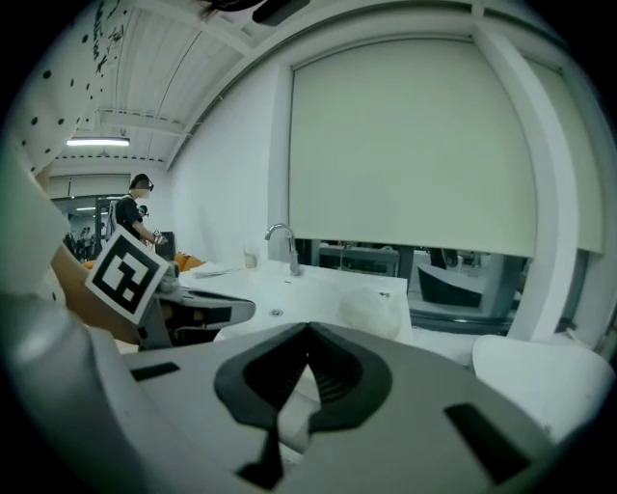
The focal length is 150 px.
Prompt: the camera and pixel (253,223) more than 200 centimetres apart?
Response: no

